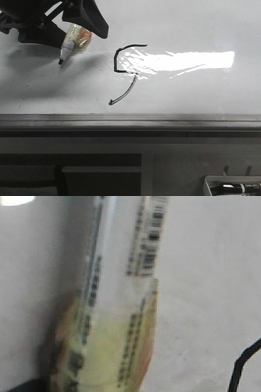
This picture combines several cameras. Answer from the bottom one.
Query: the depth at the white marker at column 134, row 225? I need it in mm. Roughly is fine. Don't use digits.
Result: eighty-one millimetres
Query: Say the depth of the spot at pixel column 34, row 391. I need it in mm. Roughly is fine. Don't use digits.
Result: one hundred five millimetres
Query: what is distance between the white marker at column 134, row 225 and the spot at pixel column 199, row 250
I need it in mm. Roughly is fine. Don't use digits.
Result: thirty-eight millimetres
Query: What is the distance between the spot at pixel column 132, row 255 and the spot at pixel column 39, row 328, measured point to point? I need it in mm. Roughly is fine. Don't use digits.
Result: thirty-five millimetres
